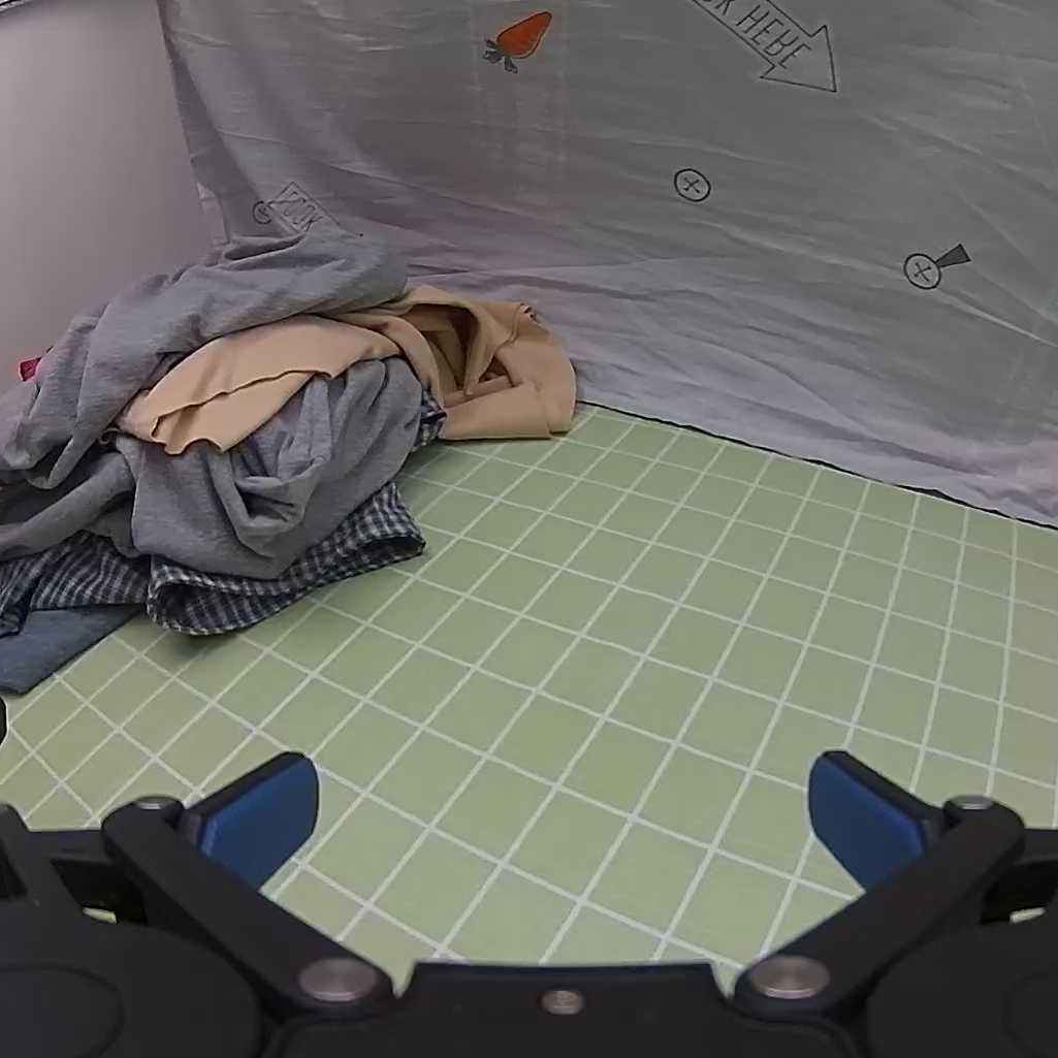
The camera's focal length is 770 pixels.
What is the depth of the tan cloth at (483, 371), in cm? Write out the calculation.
Actual size: about 15.8 cm
Edge pixels: (412, 289), (541, 437)
Apparent size = sqrt((541 - 412)^2 + (437 - 289)^2) = 196 px
Distance = focal length * actual size / apparent size = 770 * 15.8 / 196 = 62.1 cm
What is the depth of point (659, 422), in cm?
61.5
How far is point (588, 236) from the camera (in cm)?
62.2
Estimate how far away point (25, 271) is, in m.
0.592
